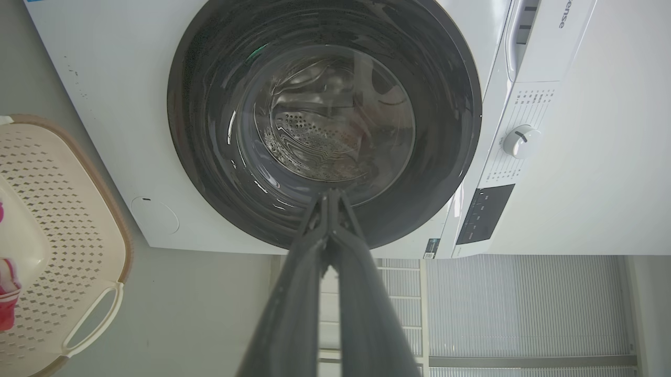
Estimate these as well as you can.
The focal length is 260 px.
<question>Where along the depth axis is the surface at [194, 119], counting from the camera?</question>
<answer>411mm.</answer>
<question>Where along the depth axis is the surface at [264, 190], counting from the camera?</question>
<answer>510mm.</answer>
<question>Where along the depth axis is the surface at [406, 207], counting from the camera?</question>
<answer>487mm.</answer>
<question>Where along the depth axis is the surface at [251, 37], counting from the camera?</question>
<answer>350mm.</answer>
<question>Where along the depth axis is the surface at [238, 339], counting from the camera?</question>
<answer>1256mm.</answer>
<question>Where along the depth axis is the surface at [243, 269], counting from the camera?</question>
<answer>1319mm.</answer>
